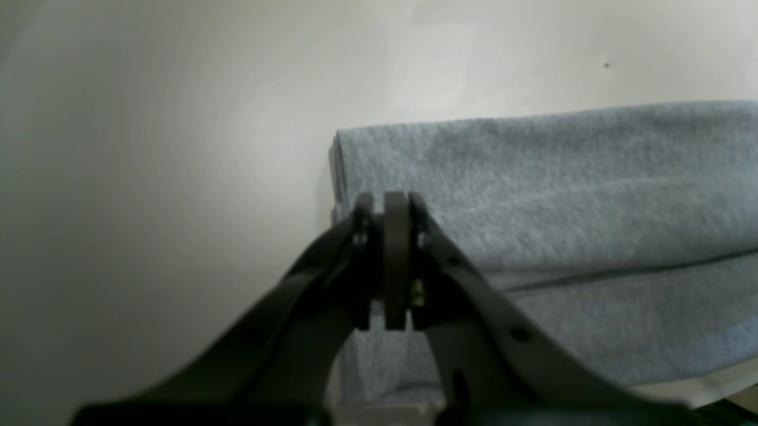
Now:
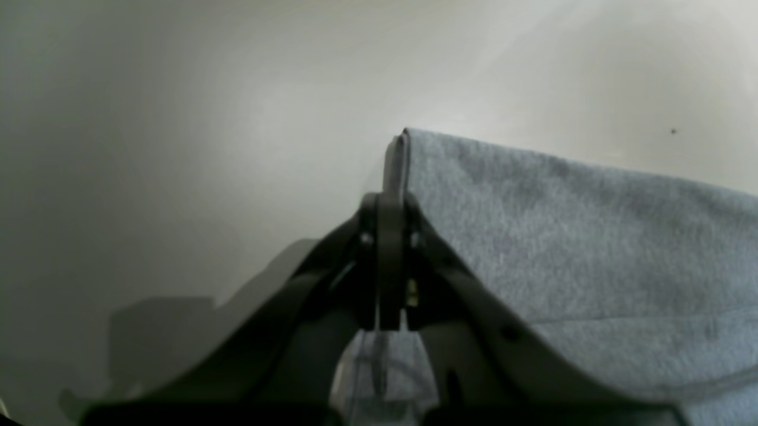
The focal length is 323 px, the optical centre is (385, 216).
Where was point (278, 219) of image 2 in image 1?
[250, 235]
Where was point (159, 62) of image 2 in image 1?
[126, 125]
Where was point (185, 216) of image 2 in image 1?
[176, 249]
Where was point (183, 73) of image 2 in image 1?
[147, 129]
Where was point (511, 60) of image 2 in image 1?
[426, 40]
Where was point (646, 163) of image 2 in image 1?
[582, 102]
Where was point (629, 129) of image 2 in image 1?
[558, 75]
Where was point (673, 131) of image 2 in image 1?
[605, 65]
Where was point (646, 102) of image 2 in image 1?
[571, 44]
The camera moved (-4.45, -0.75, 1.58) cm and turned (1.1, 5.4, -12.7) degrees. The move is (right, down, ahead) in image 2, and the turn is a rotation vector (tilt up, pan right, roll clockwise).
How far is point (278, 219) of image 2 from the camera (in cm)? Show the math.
Same point in image 1: (250, 235)
Lens distortion: small
With the camera's turn undone = (250, 235) rotated by (-1.1, -5.4, 12.7) degrees = (211, 207)
Disparity in x = 211 - 278 = -67 px
Pixels from centre = 211 - 385 = -174 px
Depth = (focal length * move right - pixels from centre * move ahead) / disparity = (323 * (-4.45) - (-174) * 1.58) / (-67) = (-1437.35 - (-274.92)) / (-67) = -1162.43 / (-67) = 17.3 cm
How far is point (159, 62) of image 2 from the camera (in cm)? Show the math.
Same point in image 1: (126, 125)
Lens distortion: small
With the camera's turn undone = (126, 125) rotated by (-1.1, -5.4, 12.7) degrees = (103, 62)
Disparity in x = 103 - 159 = -56 px
Pixels from centre = 103 - 385 = -282 px
Depth = (focal length * move right - pixels from centre * move ahead) / disparity = (323 * (-4.45) - (-282) * 1.58) / (-56) = (-1437.35 - (-445.56)) / (-56) = -991.79 / (-56) = 17.7 cm
